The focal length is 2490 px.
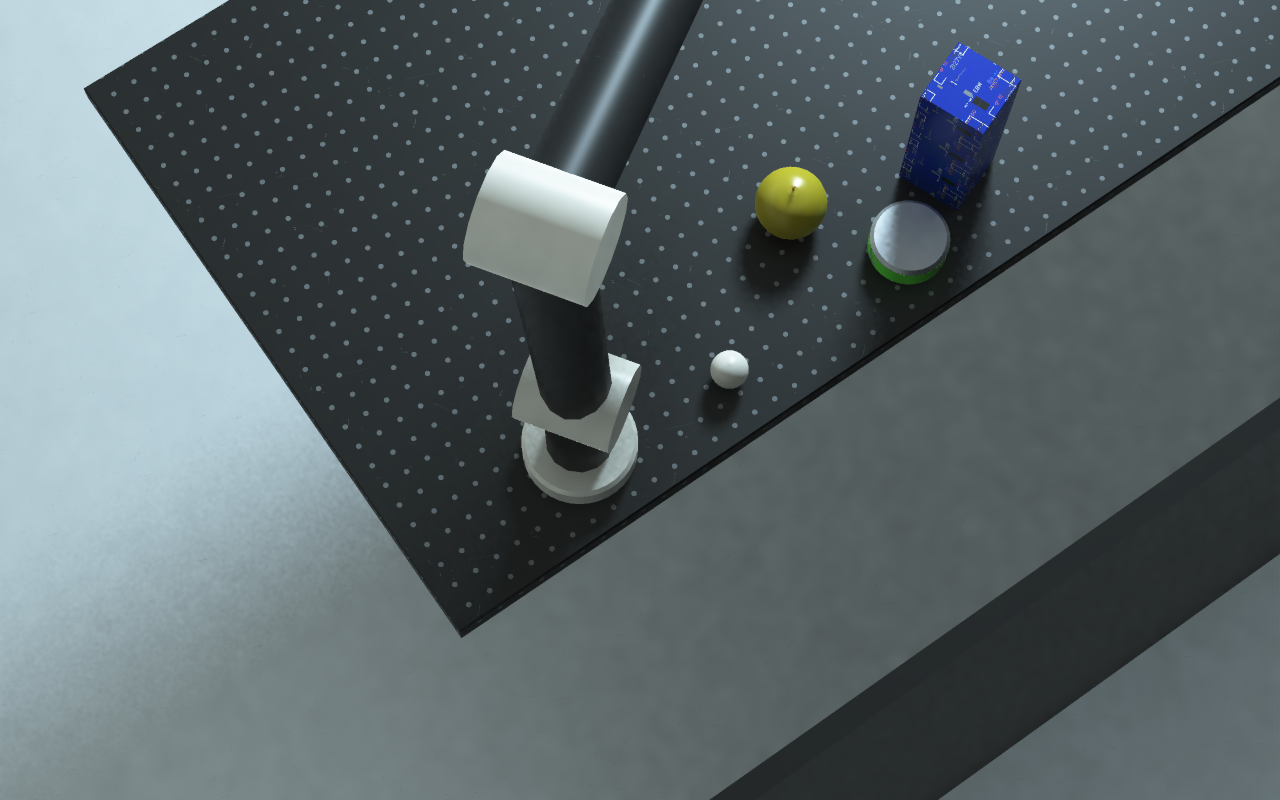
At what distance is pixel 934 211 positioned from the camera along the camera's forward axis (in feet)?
8.618

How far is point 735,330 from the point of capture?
2.621 metres

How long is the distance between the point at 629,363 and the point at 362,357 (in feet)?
1.193

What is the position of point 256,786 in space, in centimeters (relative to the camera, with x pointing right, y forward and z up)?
(-52.5, 340.6, -52.9)

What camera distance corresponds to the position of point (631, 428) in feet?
8.370

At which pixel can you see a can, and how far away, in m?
(908,242), 2.616 m

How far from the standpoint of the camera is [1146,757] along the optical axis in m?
3.426

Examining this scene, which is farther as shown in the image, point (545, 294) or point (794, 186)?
point (794, 186)

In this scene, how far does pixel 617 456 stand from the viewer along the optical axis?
2.542 metres

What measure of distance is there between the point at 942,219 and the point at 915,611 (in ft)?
3.254

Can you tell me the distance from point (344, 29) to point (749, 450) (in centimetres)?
107.3

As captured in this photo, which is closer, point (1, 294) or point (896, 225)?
point (896, 225)

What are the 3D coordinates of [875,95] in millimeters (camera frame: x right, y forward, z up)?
(256, 2705, 331)

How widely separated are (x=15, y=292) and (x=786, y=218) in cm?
147.8

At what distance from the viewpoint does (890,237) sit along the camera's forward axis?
8.586 feet

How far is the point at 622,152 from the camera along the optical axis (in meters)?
1.929

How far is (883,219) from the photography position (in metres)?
2.623

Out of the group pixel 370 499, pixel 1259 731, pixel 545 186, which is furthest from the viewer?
pixel 1259 731
